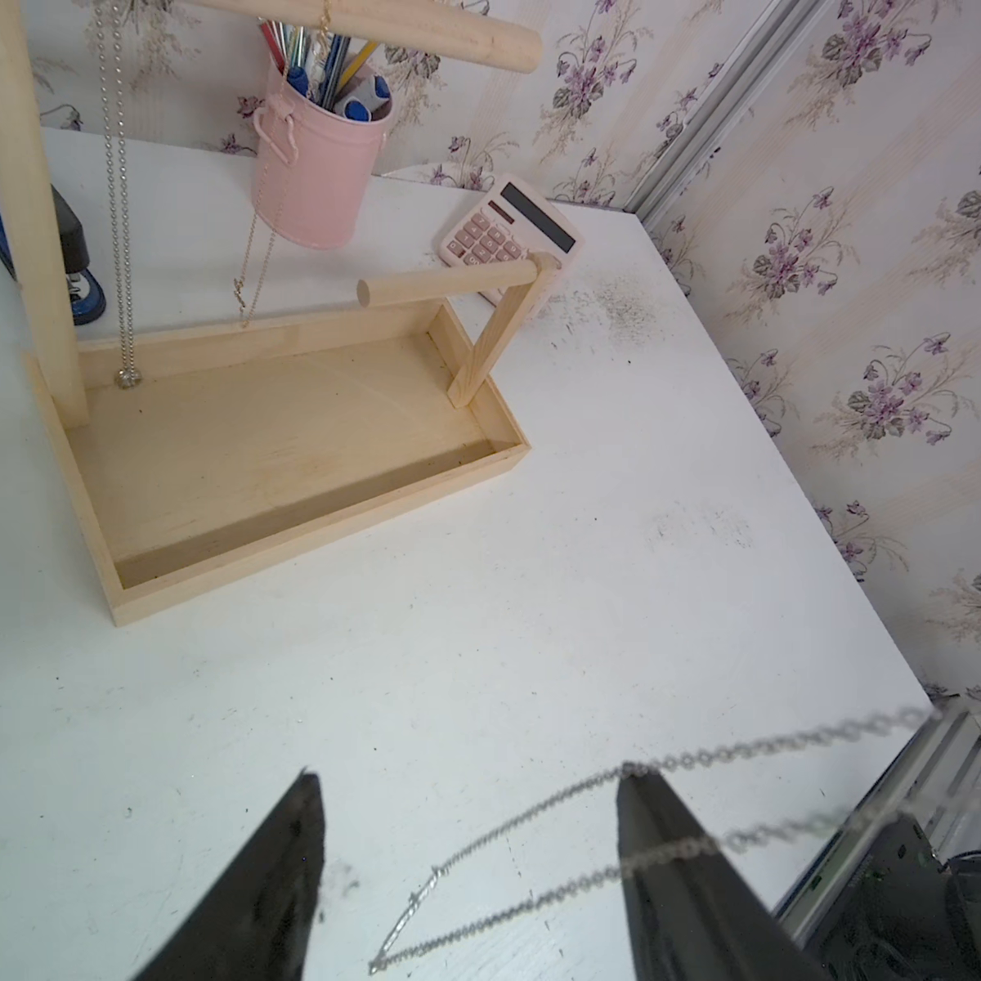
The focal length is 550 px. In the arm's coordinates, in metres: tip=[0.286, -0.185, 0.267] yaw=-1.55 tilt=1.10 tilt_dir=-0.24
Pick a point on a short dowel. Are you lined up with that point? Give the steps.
Short dowel: pixel (445, 289)
Where the gripper would land, going straight down: (257, 836)
Offset right in the image ≈ 0.030 m
Offset up in the image ≈ 0.256 m
Image right, in the arm's axes = (cos(yaw), sin(yaw)) = (cos(-1.55), sin(-1.55)) = (0.021, -1.000)
Image up, in the arm's axes = (-sin(yaw), cos(yaw)) = (1.000, 0.021)
Move = offset right × image right + offset up × image up = 0.030 × (0.021, -1.000) + 0.256 × (1.000, 0.021) = (0.257, -0.025) m
Target = tip + move = (0.286, -0.185) + (0.257, -0.025) = (0.543, -0.210) m
Length of the move = √(0.257² + (-0.025)²) = 0.258 m
Lined up (within 0.02 m)? 0.258 ≥ 0.02, so no
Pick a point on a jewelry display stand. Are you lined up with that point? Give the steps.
Jewelry display stand: pixel (279, 454)
Where the gripper would land, going straight down: (257, 836)
Offset right in the image ≈ -0.031 m, ignoring height (the point only appears right of the landing spot because of the viewpoint)
Offset up in the image ≈ 0.215 m
Image right, in the arm's axes = (cos(yaw), sin(yaw)) = (cos(-1.55), sin(-1.55)) = (0.021, -1.000)
Image up, in the arm's axes = (-sin(yaw), cos(yaw)) = (1.000, 0.021)
Move = offset right × image right + offset up × image up = -0.031 × (0.021, -1.000) + 0.215 × (1.000, 0.021) = (0.214, 0.036) m
Target = tip + move = (0.286, -0.185) + (0.214, 0.036) = (0.500, -0.149) m
Length of the move = √(0.214² + 0.036²) = 0.217 m
Lined up (within 0.02 m)? 0.217 ≥ 0.02, so no
